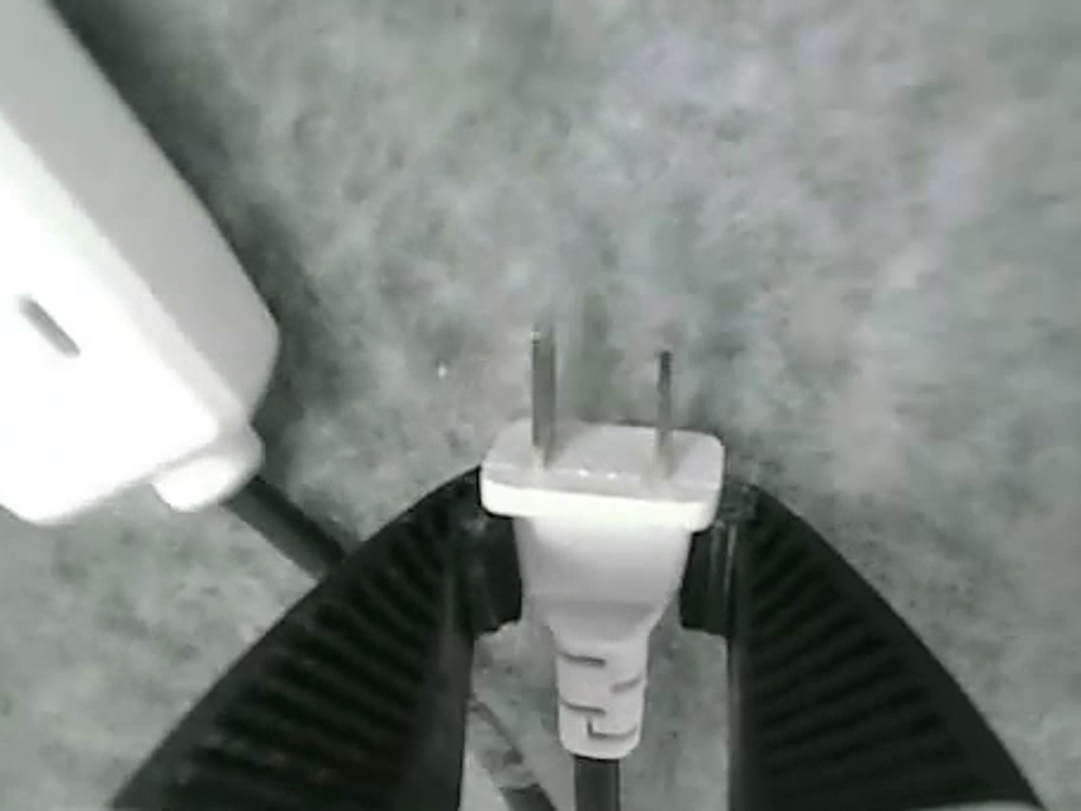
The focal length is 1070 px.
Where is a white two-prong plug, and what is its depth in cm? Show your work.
Position in the image: (605, 499)
Edges: (486, 509), (681, 574)
Size in the image = sqrt((681 - 486)^2 + (574 - 509)^2) = 206 px
True size ≈ 2.2 cm
Depth = focal length * true size / size in the image = 1070 * 2.2 / 206 = 11.4 cm
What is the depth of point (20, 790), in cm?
14.9
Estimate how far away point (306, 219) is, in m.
0.116
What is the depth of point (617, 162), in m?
0.115
